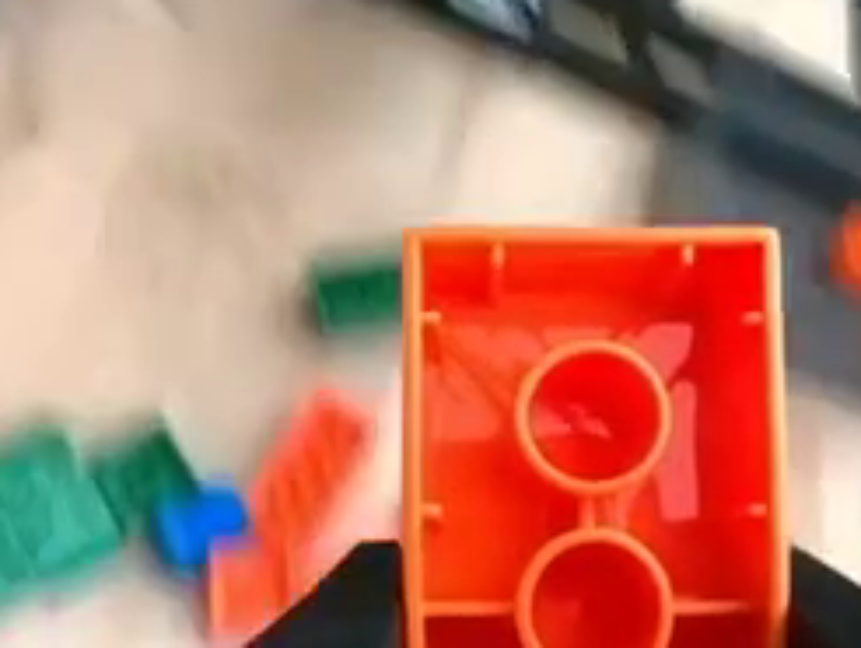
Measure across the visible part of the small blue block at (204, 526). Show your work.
True span: about 3.4 cm
Opposite edges: (158, 550), (243, 507)
Span in the image = sqrt((243 - 158)^2 + (550 - 507)^2) = 95 px
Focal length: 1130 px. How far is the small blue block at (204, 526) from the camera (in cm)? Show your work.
Distance from the camera = focal length * true span / span in the image = 1130 * 3.4 / 95 = 40.4 cm
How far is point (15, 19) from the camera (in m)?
0.498
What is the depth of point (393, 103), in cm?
57.0
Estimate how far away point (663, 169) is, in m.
0.630
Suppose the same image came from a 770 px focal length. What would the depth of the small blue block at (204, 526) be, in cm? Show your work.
Distance from the camera = focal length * true span / span in the image = 770 * 3.4 / 95 = 27.6 cm
